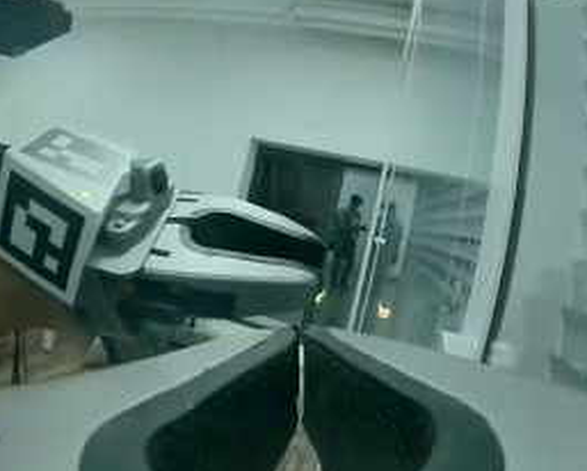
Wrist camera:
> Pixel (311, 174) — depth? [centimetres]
303.4 cm
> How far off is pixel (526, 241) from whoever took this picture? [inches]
6.1 in
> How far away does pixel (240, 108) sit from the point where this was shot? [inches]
118.4 in
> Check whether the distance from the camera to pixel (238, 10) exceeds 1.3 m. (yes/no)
yes
